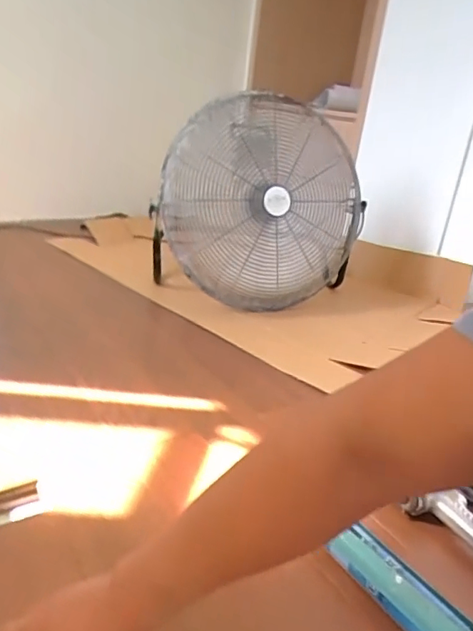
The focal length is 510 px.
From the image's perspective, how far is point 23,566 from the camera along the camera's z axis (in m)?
0.55

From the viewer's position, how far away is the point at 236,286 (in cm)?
123.5

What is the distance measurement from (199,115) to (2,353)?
0.68 m

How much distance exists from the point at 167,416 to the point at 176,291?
0.53m

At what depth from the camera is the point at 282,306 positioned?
1.30 meters

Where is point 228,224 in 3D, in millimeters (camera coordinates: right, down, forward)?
(-18, -209, 1176)

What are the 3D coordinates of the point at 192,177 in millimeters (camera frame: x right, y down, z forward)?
(-95, -301, 1114)

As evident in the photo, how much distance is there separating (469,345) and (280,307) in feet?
3.44

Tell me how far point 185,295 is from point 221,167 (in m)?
0.34

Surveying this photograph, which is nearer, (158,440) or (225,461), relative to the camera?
(225,461)

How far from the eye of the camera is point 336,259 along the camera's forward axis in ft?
4.28

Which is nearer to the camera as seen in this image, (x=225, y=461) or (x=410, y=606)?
(x=410, y=606)

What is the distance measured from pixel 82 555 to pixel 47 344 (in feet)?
1.75

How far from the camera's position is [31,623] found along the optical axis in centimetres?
44.2

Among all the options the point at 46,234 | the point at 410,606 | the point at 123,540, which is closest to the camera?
the point at 410,606

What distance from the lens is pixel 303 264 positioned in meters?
1.25

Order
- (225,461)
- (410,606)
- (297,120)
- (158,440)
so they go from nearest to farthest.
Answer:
(410,606), (225,461), (158,440), (297,120)

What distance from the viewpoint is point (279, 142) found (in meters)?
1.37

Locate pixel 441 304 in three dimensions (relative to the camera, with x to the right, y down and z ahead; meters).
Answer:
(0.556, -0.031, 1.377)

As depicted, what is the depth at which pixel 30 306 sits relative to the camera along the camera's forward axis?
3.649 feet

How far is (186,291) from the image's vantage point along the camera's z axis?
1.31 meters

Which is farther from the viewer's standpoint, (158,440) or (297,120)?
(297,120)

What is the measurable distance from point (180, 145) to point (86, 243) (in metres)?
0.61
